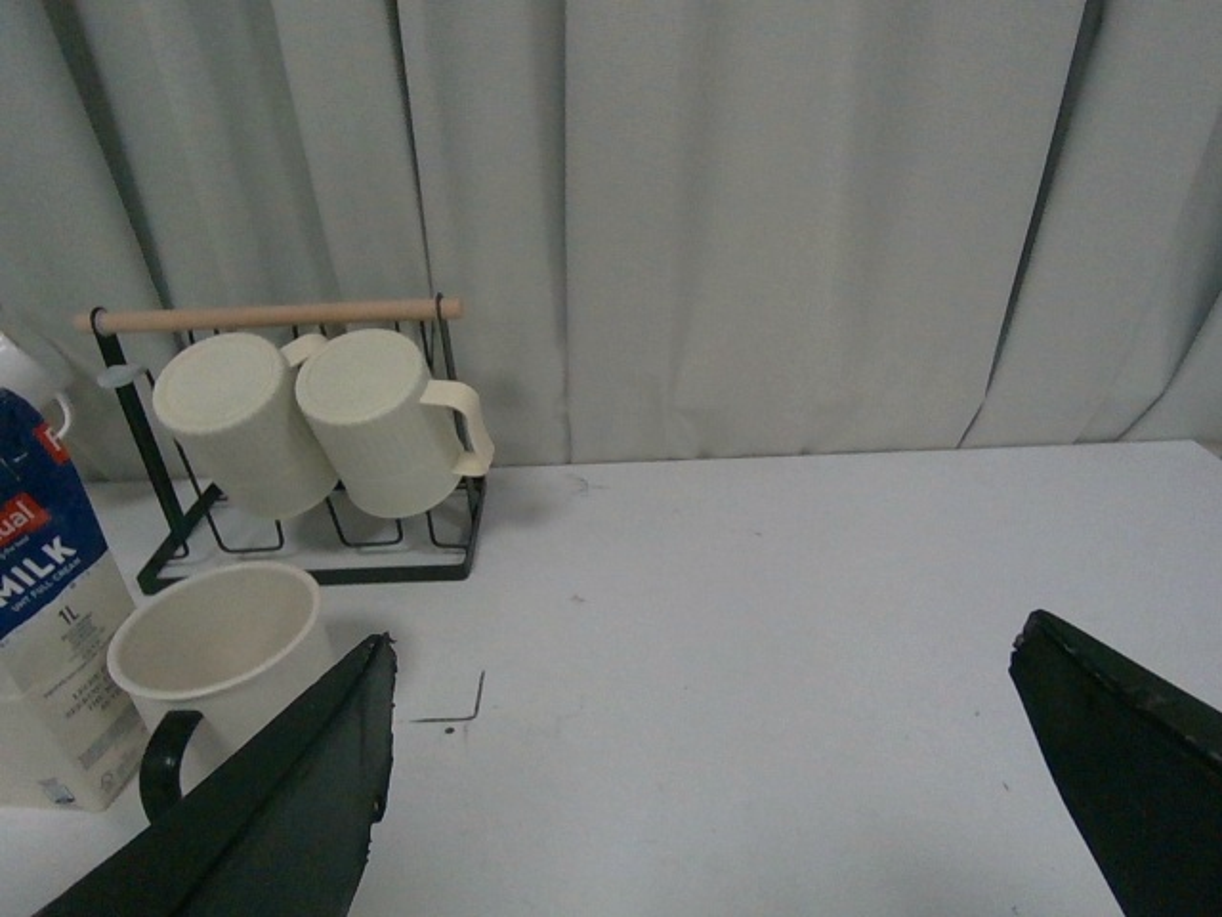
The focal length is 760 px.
### In the actual world, the cup at (371, 402) is how far from the small white mug at (226, 644) in inches?
about 6.1 in

### how wide the cup at (371, 402) is in inches?
about 3.4 in

### How far back from the lens is the cup at (371, 402) in inches?
about 16.8 in

